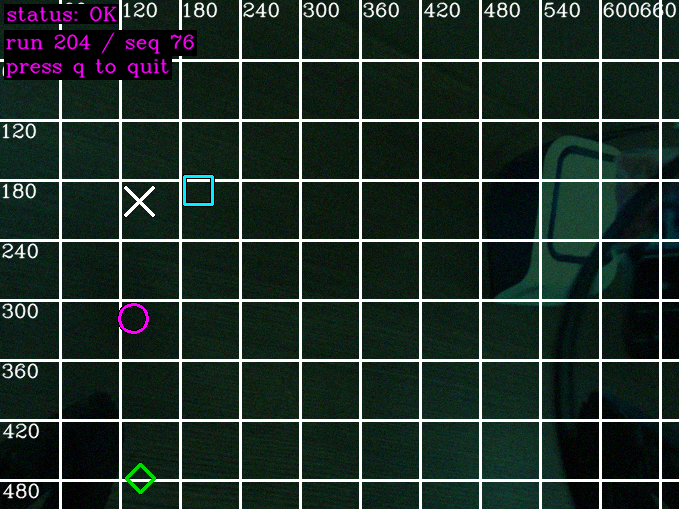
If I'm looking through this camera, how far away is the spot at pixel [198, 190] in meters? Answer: 0.313 meters
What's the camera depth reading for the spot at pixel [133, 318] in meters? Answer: 0.279 meters
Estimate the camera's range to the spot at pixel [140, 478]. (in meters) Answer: 0.259 meters
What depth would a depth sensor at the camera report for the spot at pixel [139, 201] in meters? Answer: 0.297 meters
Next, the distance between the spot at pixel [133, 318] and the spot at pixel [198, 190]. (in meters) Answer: 0.094 meters
